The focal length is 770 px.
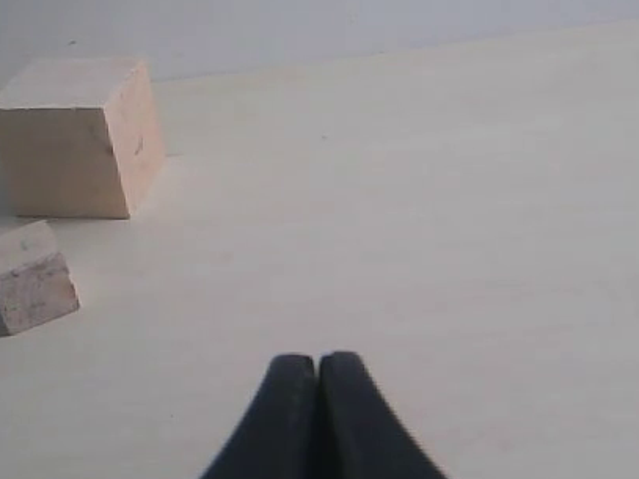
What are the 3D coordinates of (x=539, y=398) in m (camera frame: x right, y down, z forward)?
(0.097, 0.070, 0.350)

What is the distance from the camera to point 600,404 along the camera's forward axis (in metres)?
0.346

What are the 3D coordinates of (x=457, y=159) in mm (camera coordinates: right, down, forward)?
(93, -54, 521)

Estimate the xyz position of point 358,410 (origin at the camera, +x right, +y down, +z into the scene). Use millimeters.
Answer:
(5, 21, 98)

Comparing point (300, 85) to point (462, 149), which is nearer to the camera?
point (462, 149)

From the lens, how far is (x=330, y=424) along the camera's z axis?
0.313ft

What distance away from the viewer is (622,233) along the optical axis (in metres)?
0.444

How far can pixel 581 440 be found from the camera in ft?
1.087

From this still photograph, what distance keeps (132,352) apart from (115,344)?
0.012 m

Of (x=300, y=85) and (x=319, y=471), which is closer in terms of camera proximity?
(x=319, y=471)

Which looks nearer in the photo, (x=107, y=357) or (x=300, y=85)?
(x=107, y=357)

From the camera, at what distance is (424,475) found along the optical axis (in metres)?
0.084

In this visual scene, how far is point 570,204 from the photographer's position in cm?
46.9

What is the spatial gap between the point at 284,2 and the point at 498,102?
19.7cm

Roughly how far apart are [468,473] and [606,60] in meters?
0.428

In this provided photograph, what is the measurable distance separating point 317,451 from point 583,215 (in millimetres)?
392

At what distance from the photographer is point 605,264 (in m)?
0.422

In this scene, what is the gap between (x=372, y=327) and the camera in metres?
0.394

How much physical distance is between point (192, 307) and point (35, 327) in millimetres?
82

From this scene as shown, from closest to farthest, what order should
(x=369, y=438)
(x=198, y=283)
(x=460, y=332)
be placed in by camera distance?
(x=369, y=438) → (x=460, y=332) → (x=198, y=283)

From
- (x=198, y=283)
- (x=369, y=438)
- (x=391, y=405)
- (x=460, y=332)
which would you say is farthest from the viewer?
(x=198, y=283)

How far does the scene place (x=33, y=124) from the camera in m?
0.448

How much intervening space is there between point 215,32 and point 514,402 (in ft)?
1.389
